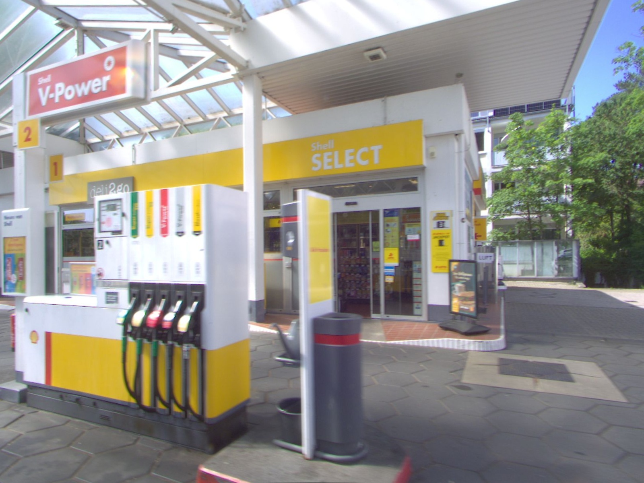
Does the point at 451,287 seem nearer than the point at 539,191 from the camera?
Yes

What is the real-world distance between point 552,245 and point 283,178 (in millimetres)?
17009

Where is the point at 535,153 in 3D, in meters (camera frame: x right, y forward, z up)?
(10.55, 19.85, 4.15)

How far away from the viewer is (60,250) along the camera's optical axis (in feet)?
13.9

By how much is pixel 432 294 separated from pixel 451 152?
2.56 metres

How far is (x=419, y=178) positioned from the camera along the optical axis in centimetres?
754

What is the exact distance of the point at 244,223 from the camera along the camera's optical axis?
128 inches

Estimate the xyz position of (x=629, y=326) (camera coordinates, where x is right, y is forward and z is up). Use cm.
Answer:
(632, 826, -169)

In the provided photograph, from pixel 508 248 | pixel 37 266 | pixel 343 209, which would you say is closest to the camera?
pixel 37 266

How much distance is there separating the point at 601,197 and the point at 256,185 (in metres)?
30.5

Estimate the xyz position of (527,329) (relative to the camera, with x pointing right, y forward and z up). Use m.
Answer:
(3.89, 7.59, -1.61)

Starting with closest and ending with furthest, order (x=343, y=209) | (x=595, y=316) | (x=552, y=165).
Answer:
(x=343, y=209) < (x=595, y=316) < (x=552, y=165)

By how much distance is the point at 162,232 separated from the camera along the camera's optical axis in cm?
311

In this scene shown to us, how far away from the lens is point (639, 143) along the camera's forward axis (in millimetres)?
27854

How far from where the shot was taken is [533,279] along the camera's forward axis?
20.4 meters

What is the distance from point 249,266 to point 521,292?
14.3 m

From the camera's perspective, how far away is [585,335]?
7.16m

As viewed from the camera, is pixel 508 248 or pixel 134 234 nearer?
pixel 134 234

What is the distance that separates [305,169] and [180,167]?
3489mm

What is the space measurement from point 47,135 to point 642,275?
2783cm

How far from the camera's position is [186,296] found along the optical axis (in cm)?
297

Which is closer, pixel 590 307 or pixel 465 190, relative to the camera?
pixel 465 190

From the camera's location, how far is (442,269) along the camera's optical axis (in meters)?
7.39
